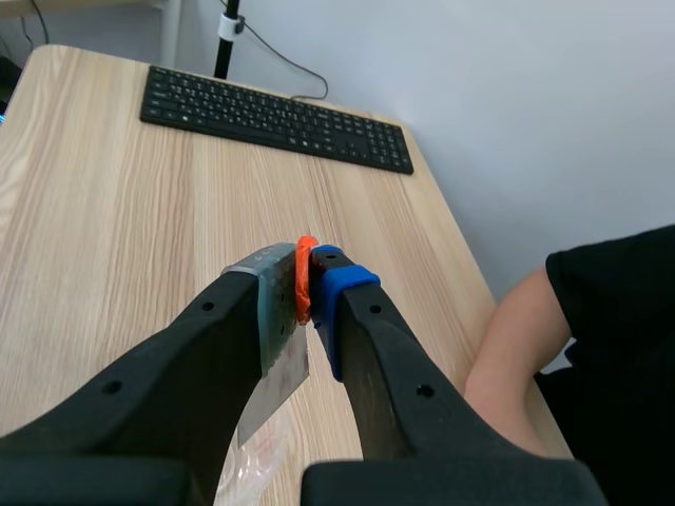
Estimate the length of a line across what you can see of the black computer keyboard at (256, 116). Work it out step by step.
True span: about 40.9 cm
Edges: (145, 93), (406, 148)
Apparent span = sqrt((406 - 145)^2 + (148 - 93)^2) = 267 px
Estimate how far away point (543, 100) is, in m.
0.652
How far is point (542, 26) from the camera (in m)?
0.601
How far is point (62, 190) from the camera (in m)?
0.426
